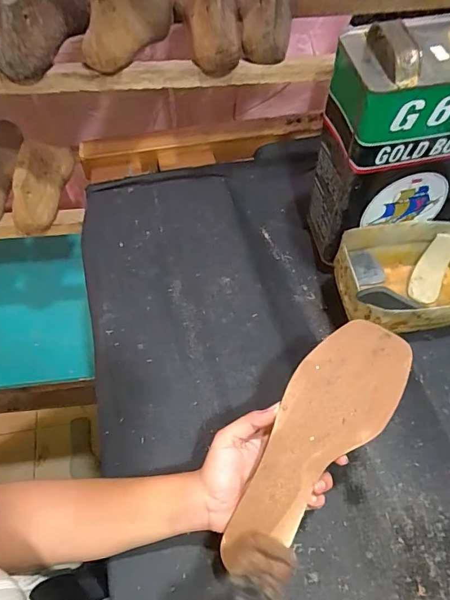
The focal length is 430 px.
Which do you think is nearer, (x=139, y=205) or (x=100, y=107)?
(x=139, y=205)

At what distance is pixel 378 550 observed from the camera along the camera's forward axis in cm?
39.3

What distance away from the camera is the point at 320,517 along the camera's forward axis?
15.58 inches

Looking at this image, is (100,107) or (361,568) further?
(100,107)

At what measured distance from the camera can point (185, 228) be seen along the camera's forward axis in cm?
62.7

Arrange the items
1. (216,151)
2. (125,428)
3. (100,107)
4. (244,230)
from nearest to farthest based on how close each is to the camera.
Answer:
(125,428) < (244,230) < (216,151) < (100,107)

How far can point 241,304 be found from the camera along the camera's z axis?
0.550 metres

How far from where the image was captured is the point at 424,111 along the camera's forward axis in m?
0.417

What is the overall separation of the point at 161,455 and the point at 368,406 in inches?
8.46

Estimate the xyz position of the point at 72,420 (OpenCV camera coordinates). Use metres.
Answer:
(-0.474, 0.381, 1.309)

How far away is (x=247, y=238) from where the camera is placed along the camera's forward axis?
2.027 ft

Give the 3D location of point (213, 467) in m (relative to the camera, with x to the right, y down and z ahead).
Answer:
(-0.009, 0.139, 0.342)

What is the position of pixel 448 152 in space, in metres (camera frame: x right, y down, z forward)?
(0.230, -0.147, 0.464)

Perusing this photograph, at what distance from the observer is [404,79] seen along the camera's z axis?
1.349 feet

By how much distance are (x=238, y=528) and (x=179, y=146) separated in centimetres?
58.4

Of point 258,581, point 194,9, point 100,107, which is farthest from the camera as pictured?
point 100,107

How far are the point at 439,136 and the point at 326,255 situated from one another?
0.186 m

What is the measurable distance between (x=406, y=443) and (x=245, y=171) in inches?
18.33

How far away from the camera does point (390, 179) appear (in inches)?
18.92

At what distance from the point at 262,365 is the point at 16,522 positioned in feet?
0.947

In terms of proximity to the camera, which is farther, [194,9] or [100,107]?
[100,107]

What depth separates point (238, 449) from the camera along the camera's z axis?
0.350 m

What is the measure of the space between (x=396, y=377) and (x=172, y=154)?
52.3cm
